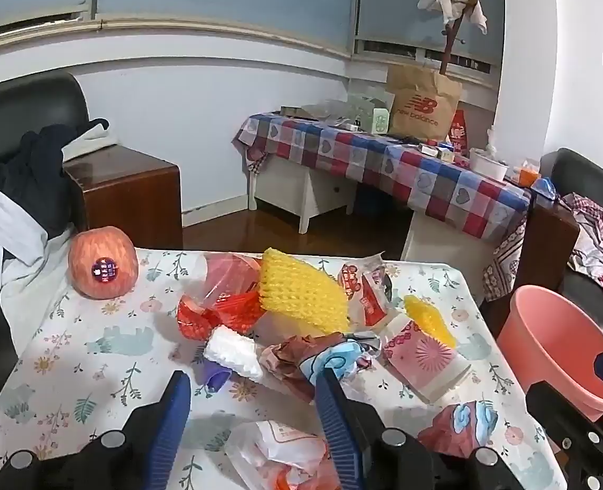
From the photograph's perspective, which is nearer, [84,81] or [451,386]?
[451,386]

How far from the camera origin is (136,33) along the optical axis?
90.9 cm

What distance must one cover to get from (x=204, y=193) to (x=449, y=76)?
1485 millimetres

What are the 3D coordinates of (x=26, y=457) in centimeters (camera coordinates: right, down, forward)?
(-6.8, 5.1, 4.5)

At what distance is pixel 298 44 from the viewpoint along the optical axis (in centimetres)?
149.9

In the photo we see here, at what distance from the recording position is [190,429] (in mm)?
197

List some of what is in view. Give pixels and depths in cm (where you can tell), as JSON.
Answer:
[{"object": "white foam roll", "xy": [234, 352], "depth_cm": 21.6}, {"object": "apple", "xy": [102, 263], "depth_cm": 27.6}, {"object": "checked-cloth table", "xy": [390, 165], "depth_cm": 116.9}, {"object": "big yellow foam net", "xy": [300, 291]}, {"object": "floral-cloth table", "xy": [89, 412], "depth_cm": 18.5}]

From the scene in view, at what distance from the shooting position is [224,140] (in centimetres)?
151.6

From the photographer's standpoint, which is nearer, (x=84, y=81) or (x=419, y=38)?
(x=84, y=81)

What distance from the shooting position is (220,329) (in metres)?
0.22

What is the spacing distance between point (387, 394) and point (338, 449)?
0.20 meters

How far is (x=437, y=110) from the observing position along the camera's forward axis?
1.32m

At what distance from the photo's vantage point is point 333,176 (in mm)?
1612

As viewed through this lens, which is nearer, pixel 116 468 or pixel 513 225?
pixel 116 468

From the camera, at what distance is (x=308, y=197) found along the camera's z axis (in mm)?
1533

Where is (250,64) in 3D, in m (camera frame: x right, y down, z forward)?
(-0.217, -0.905, 1.419)

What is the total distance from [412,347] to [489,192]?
92.1 cm

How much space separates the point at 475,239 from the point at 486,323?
30.7cm
